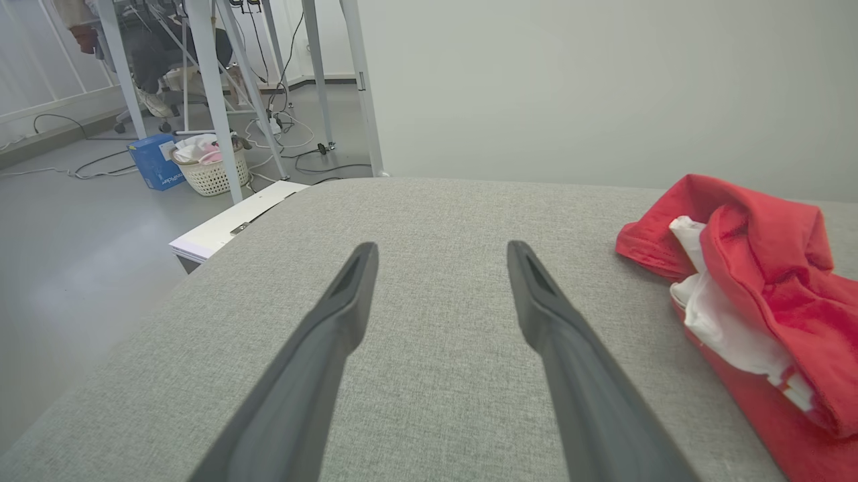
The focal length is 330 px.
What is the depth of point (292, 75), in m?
2.809
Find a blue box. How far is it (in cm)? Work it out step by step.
Pixel: (150, 149)
Edges: (148, 137), (165, 189)
Size in pixels = √((165 − 148)² + (189 − 137)²) = 55 px
Real size ≈ 21.4 cm
Distance = focal length × real size / size in pixels = 330 × 21.4 / 55 = 128.4 cm
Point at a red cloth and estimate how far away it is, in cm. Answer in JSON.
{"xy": [764, 239], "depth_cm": 17.5}
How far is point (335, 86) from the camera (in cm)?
287.8
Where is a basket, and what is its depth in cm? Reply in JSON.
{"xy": [204, 175], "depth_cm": 120.7}
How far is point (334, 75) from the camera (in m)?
2.834
